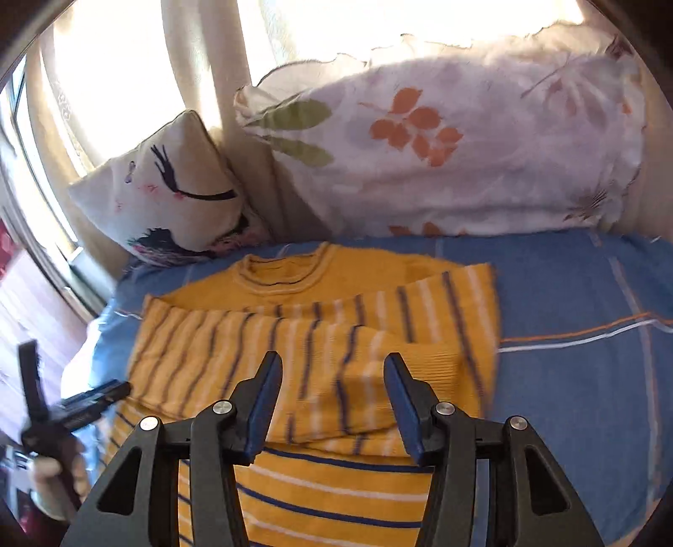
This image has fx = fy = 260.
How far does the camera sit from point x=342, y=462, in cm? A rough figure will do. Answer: Approximately 14cm.
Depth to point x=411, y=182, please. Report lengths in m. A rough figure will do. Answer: About 0.24m from the camera.
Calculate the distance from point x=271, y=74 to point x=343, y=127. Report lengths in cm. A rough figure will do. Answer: ~10cm
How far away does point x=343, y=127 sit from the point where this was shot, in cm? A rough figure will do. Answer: I'd estimate 21cm.
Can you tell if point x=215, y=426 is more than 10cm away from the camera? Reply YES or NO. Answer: NO
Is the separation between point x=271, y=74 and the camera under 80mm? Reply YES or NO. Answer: NO
